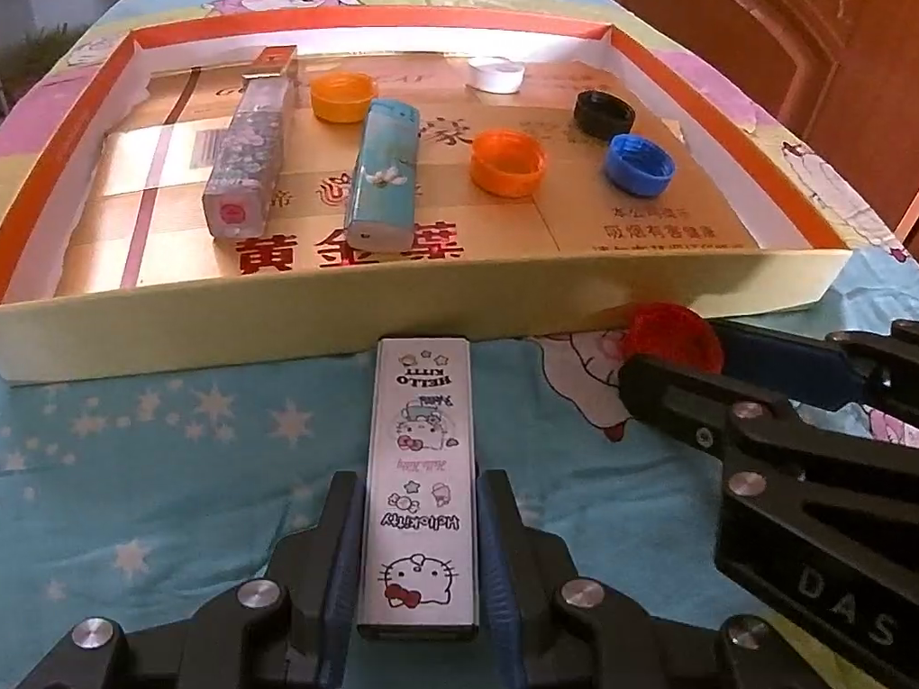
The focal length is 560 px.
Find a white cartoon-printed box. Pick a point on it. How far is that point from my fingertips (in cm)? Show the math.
Where the fingertips would meet: pixel (422, 489), depth ~ 13.1 cm
White cartoon-printed box: pixel (420, 563), depth ~ 11.0 cm
Forward = object depth - fingertip depth = 11.0 - 13.1 = -2.1 cm
Right of the fingertips ~ 0.0 cm
Down from the fingertips ~ 1.1 cm
Total distance = sqrt(forward**2 + right**2 + down**2) = sqrt((-2.1)**2 + 0.0**2 + 1.1**2) = 2.4 cm
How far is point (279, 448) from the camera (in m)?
0.135
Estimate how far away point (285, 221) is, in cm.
18.8
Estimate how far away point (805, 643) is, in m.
0.105
